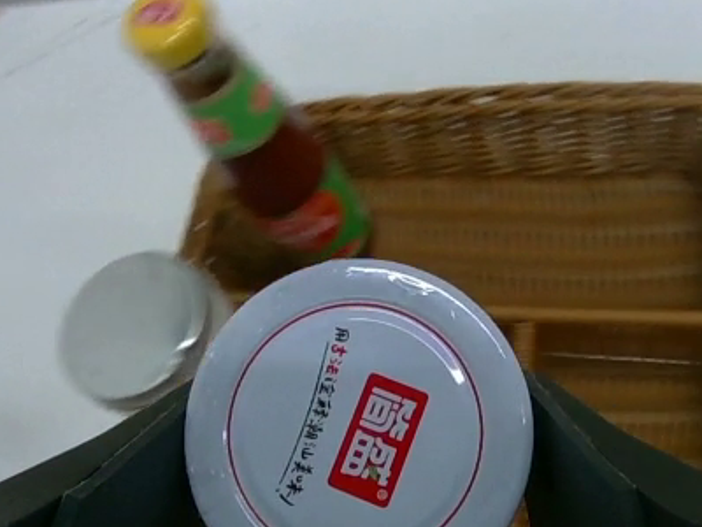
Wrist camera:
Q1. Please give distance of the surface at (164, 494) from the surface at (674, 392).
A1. 279 mm

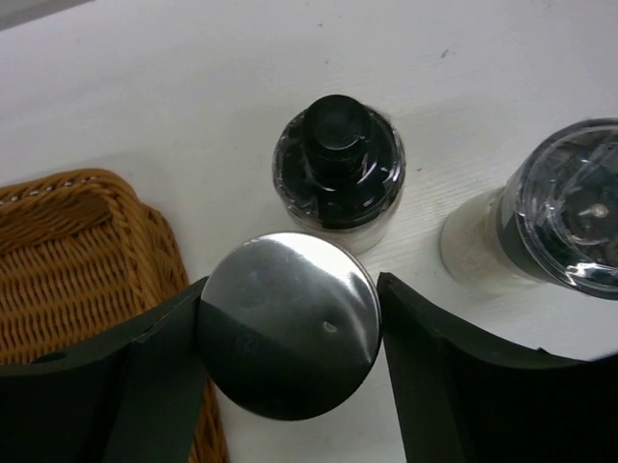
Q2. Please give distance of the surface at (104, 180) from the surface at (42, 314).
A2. 129 mm

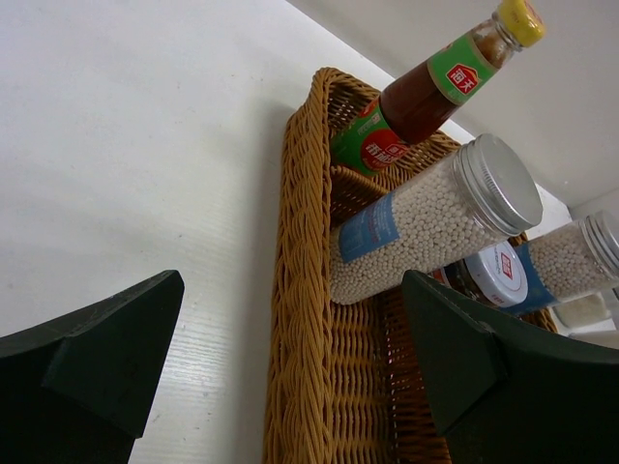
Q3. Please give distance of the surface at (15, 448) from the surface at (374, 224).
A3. 203 mm

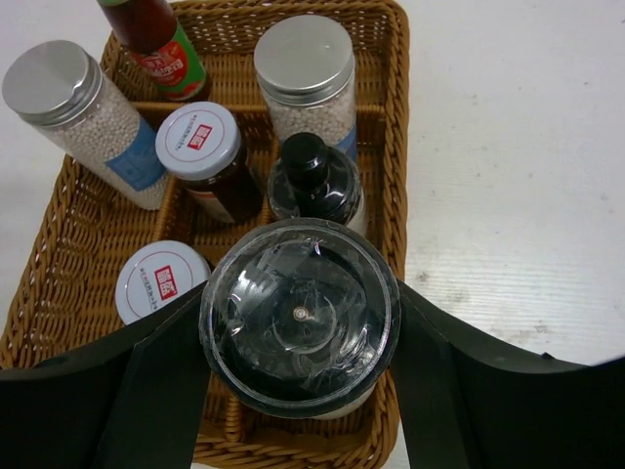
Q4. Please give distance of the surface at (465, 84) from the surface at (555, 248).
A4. 182 mm

